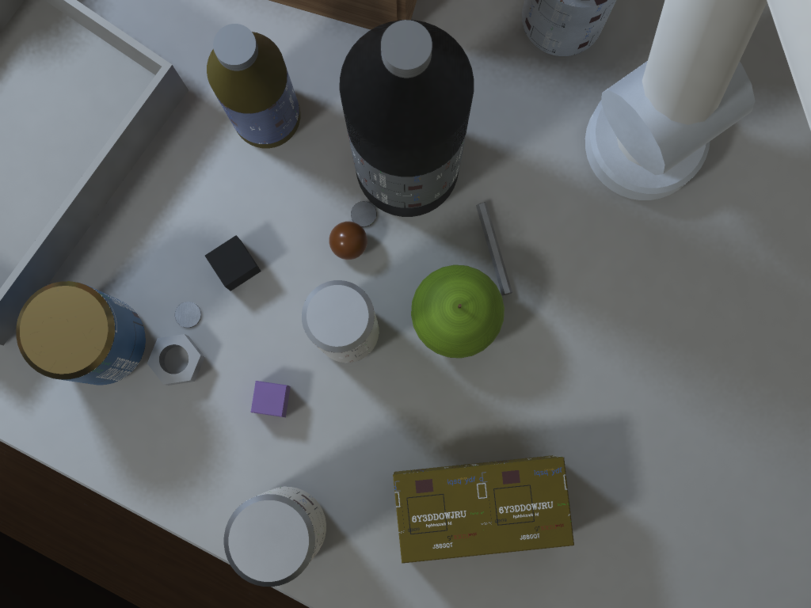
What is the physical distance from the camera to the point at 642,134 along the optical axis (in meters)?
0.838

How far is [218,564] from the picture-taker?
1619 millimetres

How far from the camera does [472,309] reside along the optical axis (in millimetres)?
900

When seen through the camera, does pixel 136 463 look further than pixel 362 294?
Yes

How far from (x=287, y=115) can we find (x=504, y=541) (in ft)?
1.240

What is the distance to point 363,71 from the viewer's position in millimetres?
720

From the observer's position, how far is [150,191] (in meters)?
0.981

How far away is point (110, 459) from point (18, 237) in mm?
203

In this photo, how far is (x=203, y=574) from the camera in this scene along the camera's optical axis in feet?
5.309

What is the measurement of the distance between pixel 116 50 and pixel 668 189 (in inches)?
19.02

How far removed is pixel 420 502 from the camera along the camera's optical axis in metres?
0.881

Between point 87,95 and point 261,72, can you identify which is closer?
point 261,72

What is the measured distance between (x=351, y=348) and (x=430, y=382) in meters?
0.145

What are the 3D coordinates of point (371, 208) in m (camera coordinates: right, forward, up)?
(-0.029, 0.977, 0.081)

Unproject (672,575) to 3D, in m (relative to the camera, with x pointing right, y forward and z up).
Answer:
(0.218, 0.944, -0.223)

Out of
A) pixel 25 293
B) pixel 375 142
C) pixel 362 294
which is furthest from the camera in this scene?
pixel 25 293

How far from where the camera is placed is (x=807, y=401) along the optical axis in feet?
3.149

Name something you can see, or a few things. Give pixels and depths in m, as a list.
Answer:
- bottle [406, 114]: 0.719 m
